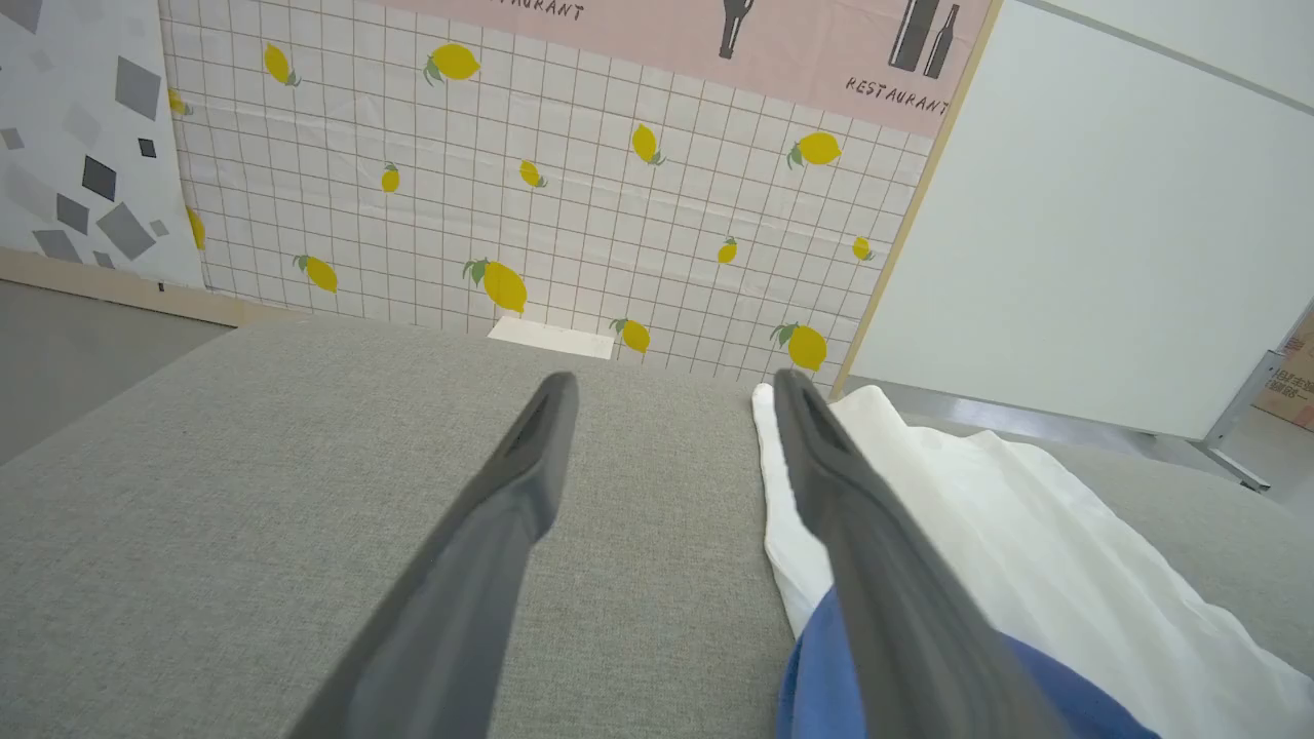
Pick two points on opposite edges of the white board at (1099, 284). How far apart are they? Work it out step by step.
Physical size: about 77.4 cm
Edges: (1049, 410), (1188, 67)
Size in the image = sqrt((1188 - 1049)^2 + (410 - 67)^2) = 370 px
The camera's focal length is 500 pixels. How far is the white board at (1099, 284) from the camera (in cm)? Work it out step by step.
Depth = focal length * physical size / size in the image = 500 * 77.4 / 370 = 104.6 cm
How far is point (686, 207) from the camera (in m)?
0.866
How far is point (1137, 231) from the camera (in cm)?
103.6
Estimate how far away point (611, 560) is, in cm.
25.7
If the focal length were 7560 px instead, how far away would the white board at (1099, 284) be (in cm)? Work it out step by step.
Depth = focal length * physical size / size in the image = 7560 * 77.4 / 370 = 1581.5 cm
